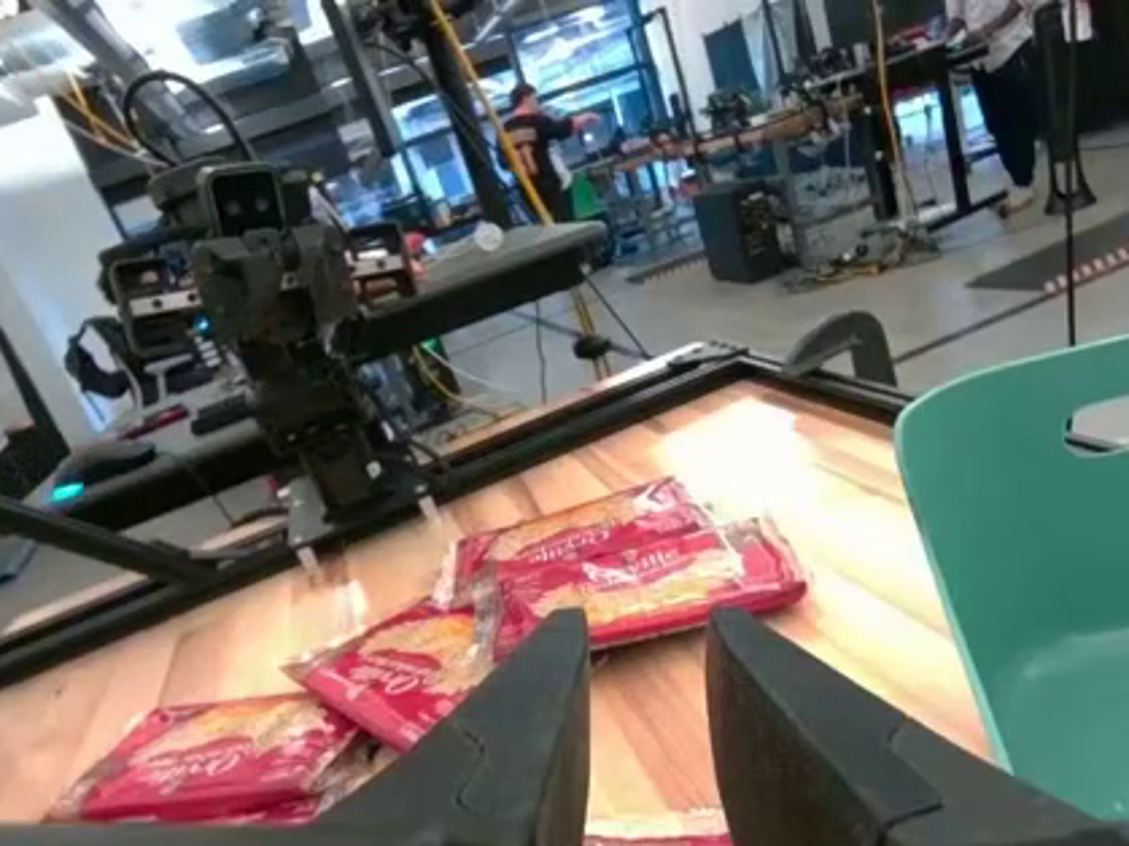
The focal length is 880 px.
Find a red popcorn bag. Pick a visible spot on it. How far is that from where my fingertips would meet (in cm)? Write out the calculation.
Where the fingertips would meet: at (657, 637), depth ≈ 10.9 cm
Red popcorn bag: at (648, 513), depth ≈ 57.1 cm
Ahead = object depth - fingertip depth = 57.1 - 10.9 = 46.2 cm
Right of the fingertips ≈ 3.8 cm
Down from the fingertips ≈ -0.2 cm
Distance = √(ahead² + right² + down²) = √(46.2² + 3.8² + (-0.2)²) = 46.4 cm
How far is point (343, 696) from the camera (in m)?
0.465
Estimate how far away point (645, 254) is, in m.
5.440
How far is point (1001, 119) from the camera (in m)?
4.192
